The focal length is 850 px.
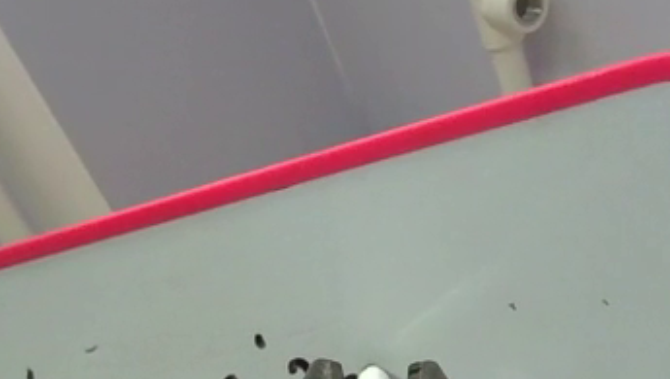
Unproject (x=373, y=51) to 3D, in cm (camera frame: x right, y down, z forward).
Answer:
(3.8, -12.9, 82.2)

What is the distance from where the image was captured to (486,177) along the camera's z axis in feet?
0.639

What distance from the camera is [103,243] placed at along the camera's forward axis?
233 millimetres

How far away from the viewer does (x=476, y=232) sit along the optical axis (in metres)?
0.197

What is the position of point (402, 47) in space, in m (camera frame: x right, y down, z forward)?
(0.063, -0.127, 0.787)

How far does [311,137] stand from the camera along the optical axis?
0.872 m

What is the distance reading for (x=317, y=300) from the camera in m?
0.213

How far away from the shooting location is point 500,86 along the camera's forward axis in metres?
0.710

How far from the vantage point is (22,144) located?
2.310ft

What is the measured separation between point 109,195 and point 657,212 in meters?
0.630

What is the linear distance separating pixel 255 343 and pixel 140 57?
0.577 meters

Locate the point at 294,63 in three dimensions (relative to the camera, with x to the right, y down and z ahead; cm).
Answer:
(-3.8, -12.1, 85.0)

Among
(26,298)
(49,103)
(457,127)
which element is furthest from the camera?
(49,103)

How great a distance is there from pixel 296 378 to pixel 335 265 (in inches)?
1.24

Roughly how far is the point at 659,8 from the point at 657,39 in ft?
0.076

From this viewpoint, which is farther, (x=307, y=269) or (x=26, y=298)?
(x=26, y=298)

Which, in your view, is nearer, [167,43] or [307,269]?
[307,269]

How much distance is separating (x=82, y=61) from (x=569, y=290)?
611 mm

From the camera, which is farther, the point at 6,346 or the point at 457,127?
the point at 6,346

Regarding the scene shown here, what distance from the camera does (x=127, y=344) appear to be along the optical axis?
233 mm

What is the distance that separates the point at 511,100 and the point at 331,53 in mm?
695

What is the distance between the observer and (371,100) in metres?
0.870

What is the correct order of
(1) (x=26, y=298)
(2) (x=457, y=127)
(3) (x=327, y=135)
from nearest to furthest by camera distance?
1. (2) (x=457, y=127)
2. (1) (x=26, y=298)
3. (3) (x=327, y=135)
